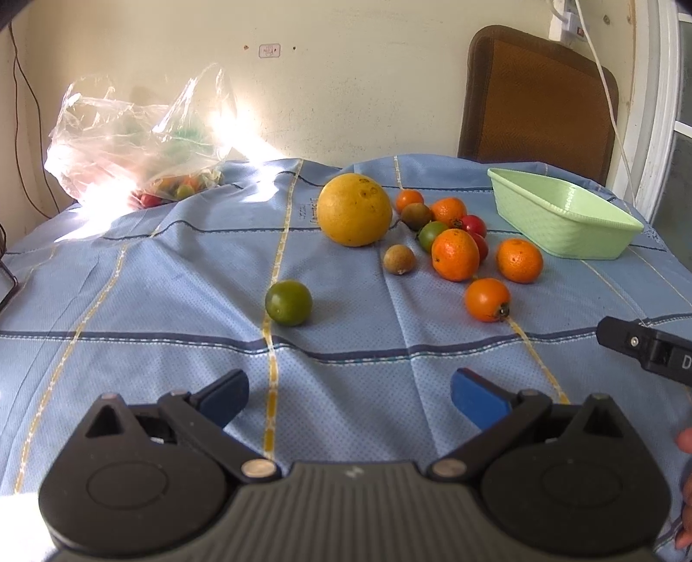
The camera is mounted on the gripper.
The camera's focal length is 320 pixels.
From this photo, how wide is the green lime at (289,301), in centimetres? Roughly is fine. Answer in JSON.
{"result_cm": 3}
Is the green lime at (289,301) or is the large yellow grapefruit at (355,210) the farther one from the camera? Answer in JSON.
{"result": "large yellow grapefruit"}
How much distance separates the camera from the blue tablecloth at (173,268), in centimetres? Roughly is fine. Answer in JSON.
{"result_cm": 21}
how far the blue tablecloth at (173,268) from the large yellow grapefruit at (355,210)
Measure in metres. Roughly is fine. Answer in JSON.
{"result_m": 0.15}
